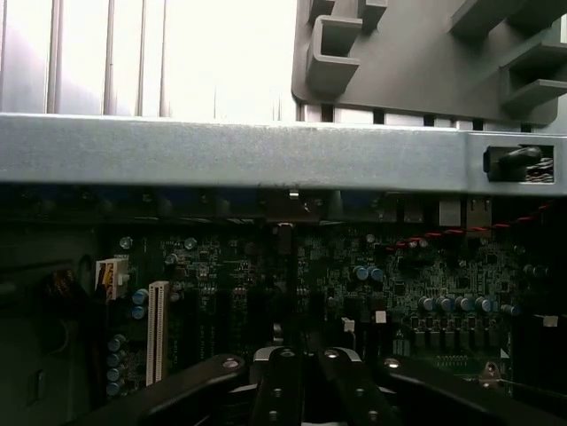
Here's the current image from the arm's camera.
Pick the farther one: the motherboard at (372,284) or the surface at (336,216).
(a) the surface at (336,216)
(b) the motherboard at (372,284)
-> (b)
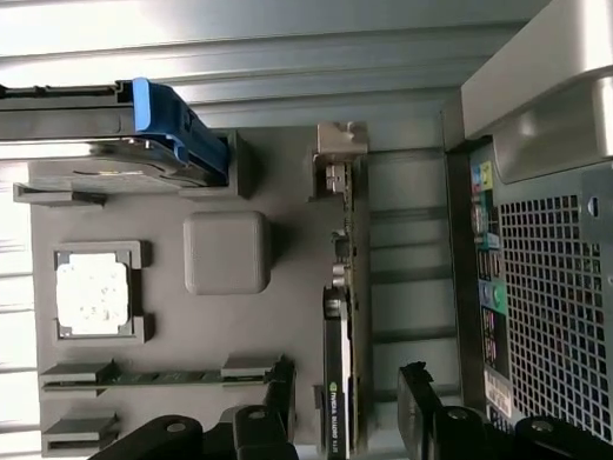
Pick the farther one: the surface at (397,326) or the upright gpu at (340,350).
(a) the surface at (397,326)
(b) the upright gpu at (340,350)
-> (a)
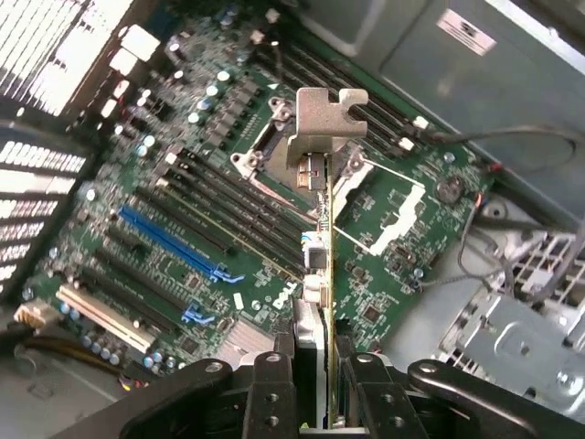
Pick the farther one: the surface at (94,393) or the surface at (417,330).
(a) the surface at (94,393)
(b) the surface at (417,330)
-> (b)
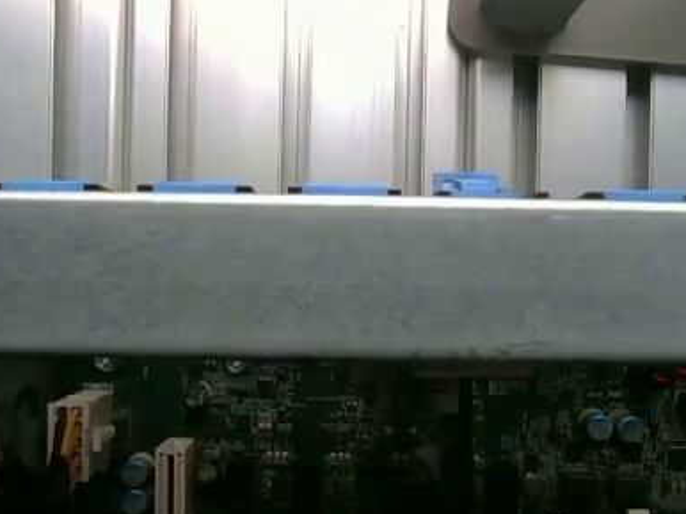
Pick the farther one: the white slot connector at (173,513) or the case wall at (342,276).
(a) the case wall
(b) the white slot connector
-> (b)
